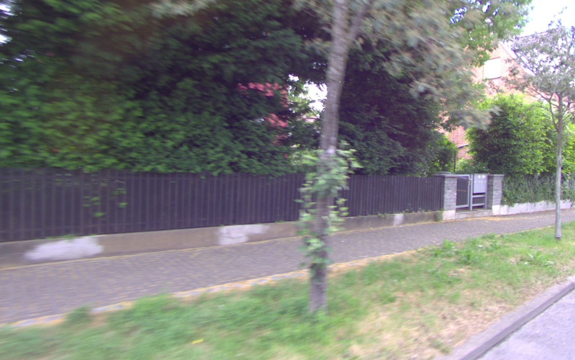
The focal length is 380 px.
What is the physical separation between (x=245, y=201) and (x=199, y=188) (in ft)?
2.92

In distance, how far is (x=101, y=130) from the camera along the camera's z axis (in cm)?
506

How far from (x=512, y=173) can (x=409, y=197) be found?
5325 millimetres

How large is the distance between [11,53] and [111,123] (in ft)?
5.37

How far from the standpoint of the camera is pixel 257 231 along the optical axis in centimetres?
675

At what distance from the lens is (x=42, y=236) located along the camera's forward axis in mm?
4954

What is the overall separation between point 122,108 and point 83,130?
56 cm

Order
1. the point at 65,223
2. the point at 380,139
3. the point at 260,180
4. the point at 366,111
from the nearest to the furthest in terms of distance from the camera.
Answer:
1. the point at 65,223
2. the point at 260,180
3. the point at 366,111
4. the point at 380,139

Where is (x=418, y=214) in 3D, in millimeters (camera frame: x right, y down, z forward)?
(3341, 843, 9411)

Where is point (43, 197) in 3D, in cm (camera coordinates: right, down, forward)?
(-309, 21, 492)

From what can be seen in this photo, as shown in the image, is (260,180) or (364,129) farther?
(364,129)

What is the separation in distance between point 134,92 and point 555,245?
308 inches

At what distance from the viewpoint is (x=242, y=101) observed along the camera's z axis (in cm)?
607

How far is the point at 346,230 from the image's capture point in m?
7.88

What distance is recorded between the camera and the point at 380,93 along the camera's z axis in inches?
317

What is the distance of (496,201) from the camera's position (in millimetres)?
11761

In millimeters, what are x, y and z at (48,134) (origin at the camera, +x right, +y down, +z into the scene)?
(-3025, -554, 4896)

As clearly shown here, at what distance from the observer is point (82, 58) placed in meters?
4.46

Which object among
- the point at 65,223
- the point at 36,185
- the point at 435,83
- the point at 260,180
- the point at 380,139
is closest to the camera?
the point at 435,83

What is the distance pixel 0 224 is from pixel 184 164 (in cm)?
233

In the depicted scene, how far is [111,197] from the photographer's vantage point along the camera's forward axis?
5.38 m

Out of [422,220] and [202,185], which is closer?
[202,185]

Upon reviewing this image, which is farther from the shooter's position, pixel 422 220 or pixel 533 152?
pixel 533 152
